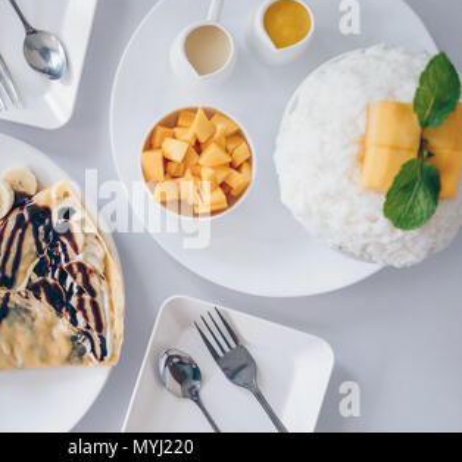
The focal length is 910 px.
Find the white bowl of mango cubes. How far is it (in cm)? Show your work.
Pixel: (197, 164)
Edges: (144, 143), (253, 184)
Apparent size = sqrt((253 - 144)^2 + (184 - 143)^2) = 116 px
Actual size ≈ 8.1 cm
Distance from the camera = focal length * actual size / apparent size = 910 * 8.1 / 116 = 63.5 cm
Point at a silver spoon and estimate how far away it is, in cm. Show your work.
Pixel: (183, 378)
Edges: (165, 352), (218, 431)
Apparent size = sqrt((218 - 165)^2 + (431 - 352)^2) = 95 px
Actual size ≈ 6.9 cm
Distance from the camera = focal length * actual size / apparent size = 910 * 6.9 / 95 = 66.1 cm
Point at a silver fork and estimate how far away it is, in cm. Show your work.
Pixel: (236, 361)
Edges: (203, 315), (283, 431)
Apparent size = sqrt((283 - 203)^2 + (431 - 315)^2) = 141 px
Actual size ≈ 10.3 cm
Distance from the camera = focal length * actual size / apparent size = 910 * 10.3 / 141 = 66.5 cm
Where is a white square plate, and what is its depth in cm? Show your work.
Pixel: (222, 399)
Edges: (139, 378), (330, 374)
Apparent size = sqrt((330 - 139)^2 + (378 - 374)^2) = 191 px
Actual size ≈ 14.0 cm
Distance from the camera = focal length * actual size / apparent size = 910 * 14.0 / 191 = 66.7 cm
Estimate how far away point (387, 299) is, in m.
0.680
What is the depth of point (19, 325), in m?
0.676
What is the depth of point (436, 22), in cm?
66.7
